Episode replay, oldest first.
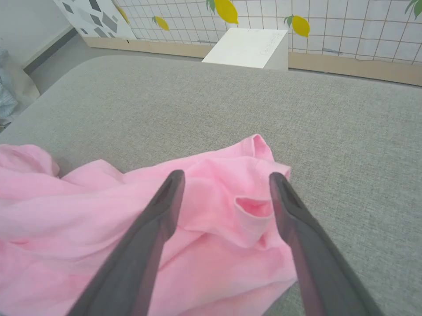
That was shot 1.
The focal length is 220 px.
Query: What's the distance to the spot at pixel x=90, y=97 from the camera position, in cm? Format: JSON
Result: {"answer_cm": 32.8}
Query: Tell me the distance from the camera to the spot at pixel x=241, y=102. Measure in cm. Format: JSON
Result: {"answer_cm": 22.4}
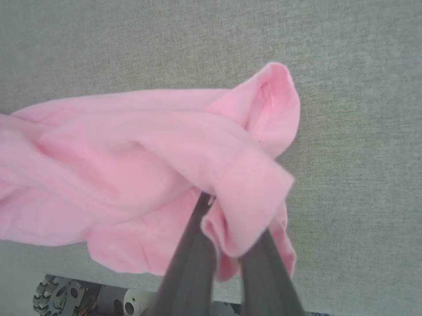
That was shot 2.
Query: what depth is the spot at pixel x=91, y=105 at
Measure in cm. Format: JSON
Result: {"answer_cm": 16.1}
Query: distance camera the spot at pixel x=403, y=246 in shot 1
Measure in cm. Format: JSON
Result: {"answer_cm": 11.9}
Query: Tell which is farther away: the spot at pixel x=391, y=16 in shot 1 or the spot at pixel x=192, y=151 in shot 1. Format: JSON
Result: {"answer": "spot at pixel x=391, y=16 in shot 1"}
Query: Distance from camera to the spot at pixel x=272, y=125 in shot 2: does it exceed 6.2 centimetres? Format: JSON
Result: {"answer": true}
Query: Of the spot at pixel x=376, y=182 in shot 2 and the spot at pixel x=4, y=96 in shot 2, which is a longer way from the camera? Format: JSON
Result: {"answer": "spot at pixel x=4, y=96 in shot 2"}
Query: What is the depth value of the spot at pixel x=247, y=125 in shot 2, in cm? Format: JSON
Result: {"answer_cm": 12.1}
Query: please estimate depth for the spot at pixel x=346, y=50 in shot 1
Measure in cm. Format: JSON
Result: {"answer_cm": 57.3}
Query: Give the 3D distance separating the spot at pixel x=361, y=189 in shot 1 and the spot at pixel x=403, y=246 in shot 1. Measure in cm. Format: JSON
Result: {"answer_cm": 4.0}
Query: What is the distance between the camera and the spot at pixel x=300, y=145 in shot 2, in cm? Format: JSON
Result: {"answer_cm": 12.4}
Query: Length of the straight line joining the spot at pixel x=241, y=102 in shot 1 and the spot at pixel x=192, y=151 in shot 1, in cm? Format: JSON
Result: {"answer_cm": 7.5}
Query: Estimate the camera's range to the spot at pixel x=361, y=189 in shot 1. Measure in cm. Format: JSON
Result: {"answer_cm": 14.3}
